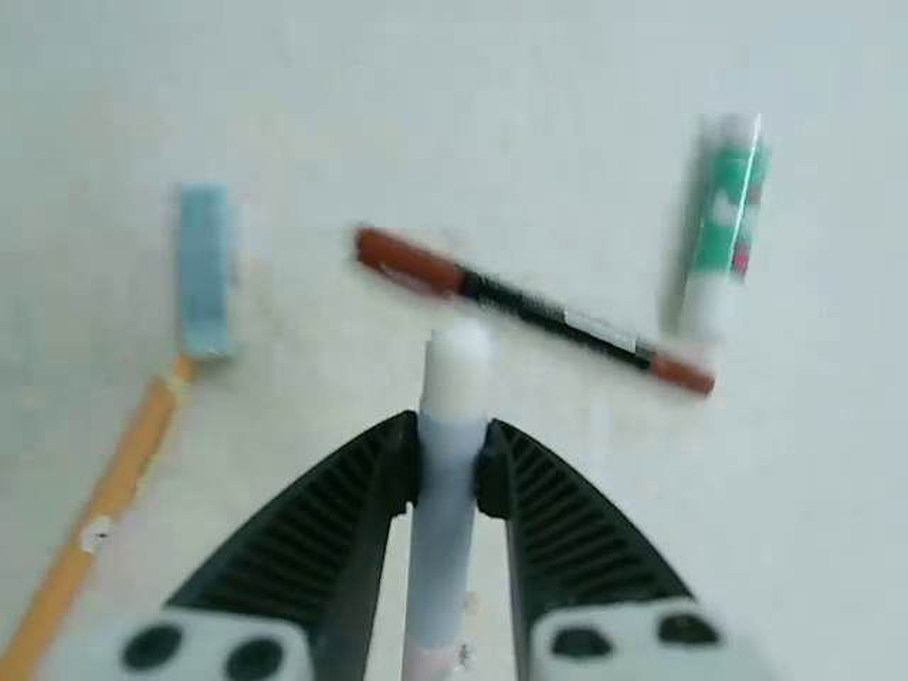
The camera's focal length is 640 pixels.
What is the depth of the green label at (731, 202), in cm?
24.1
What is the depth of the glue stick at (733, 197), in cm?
24.4
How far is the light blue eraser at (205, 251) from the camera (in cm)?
23.1
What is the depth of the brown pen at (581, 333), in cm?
24.0
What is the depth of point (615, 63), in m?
0.24
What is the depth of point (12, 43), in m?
0.23
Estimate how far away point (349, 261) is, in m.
0.23
